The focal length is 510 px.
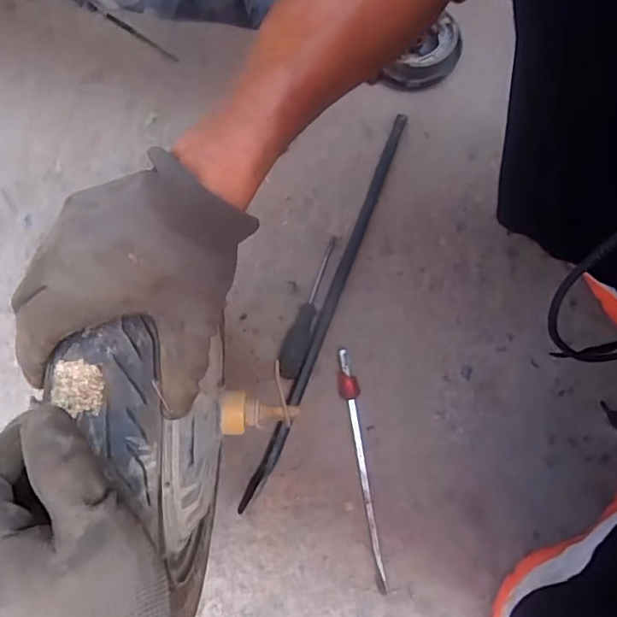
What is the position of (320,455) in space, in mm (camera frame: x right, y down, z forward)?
(15, 174, 601)

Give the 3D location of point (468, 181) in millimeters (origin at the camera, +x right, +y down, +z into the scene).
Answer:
(217, -172, 690)

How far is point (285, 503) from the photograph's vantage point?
0.591 metres

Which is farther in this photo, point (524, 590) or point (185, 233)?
point (524, 590)

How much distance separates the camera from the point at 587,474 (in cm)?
61.4

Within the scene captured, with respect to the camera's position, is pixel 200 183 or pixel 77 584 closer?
pixel 77 584

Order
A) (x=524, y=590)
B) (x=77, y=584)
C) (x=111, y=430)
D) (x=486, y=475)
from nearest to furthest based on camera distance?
(x=77, y=584)
(x=111, y=430)
(x=524, y=590)
(x=486, y=475)

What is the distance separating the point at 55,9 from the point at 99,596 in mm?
795

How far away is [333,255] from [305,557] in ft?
1.190

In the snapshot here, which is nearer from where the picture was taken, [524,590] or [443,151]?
[524,590]

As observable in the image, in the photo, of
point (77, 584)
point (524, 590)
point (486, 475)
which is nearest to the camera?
point (77, 584)

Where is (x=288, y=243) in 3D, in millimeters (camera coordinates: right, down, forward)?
(-26, -85, 665)

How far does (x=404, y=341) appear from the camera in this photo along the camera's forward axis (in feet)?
2.059

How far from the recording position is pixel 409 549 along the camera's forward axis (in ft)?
1.905

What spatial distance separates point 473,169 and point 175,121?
408mm

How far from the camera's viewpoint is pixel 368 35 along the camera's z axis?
0.992 ft

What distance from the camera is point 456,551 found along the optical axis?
0.584 m

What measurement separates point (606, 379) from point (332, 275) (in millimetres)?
365

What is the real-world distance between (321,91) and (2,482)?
0.886 ft

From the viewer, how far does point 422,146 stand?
0.699 meters

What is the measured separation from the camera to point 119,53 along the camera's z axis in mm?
700

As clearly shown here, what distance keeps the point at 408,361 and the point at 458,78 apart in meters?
0.399

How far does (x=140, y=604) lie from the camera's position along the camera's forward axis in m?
0.213
